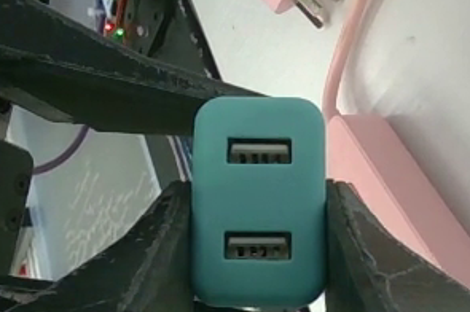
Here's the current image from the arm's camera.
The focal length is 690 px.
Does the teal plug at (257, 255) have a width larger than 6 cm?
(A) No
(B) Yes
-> A
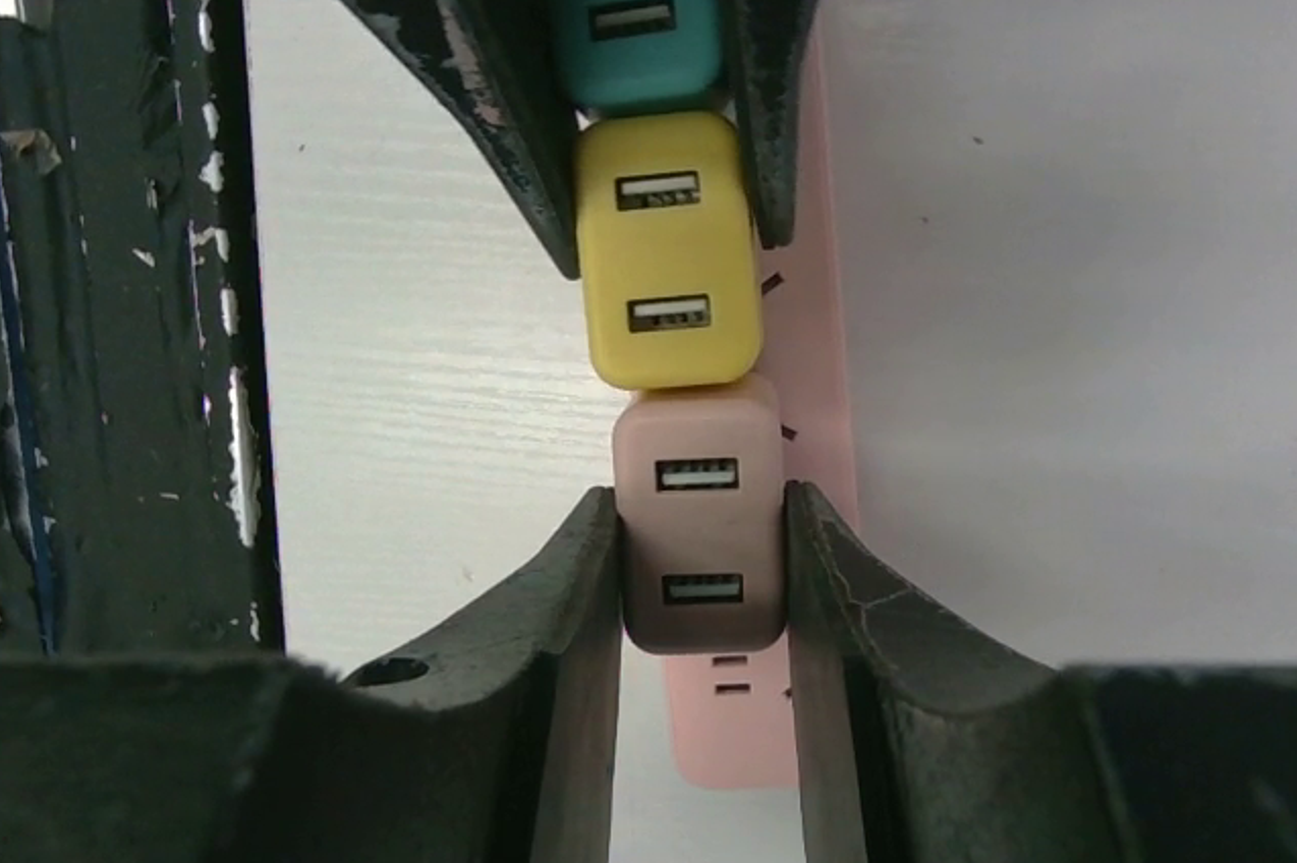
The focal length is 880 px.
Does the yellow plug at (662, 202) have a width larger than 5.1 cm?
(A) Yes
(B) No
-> B
